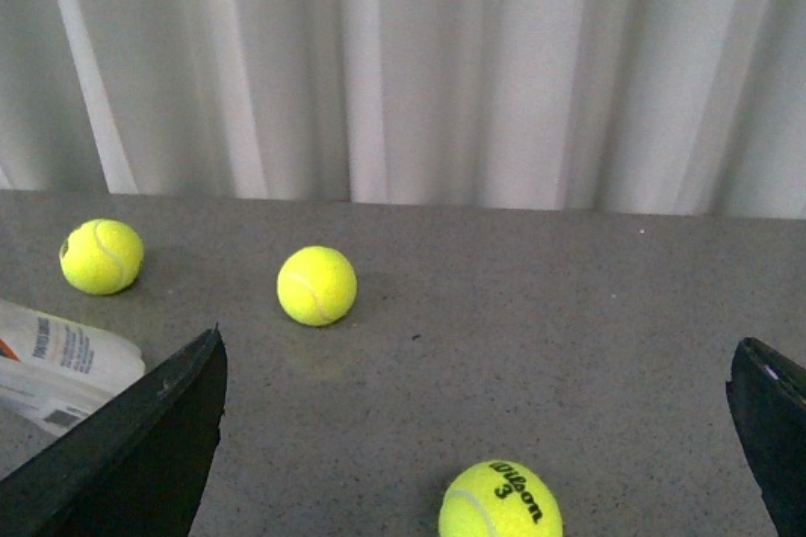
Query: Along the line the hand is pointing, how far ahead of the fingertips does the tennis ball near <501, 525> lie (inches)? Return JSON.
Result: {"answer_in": 4.4}
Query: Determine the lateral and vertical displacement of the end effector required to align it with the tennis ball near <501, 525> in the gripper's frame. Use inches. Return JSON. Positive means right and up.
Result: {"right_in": 1.3, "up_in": -8.7}
